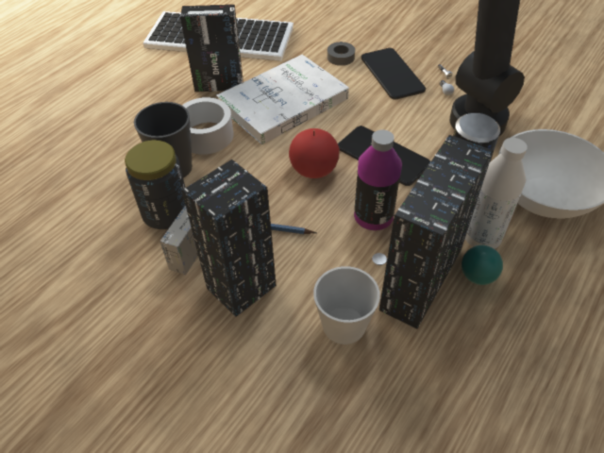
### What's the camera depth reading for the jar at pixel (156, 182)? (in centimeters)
81.9

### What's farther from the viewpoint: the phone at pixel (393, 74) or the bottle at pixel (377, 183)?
phone

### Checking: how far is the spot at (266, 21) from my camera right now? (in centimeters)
125.7

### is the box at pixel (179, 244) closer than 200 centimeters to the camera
yes

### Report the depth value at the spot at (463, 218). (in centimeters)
72.8

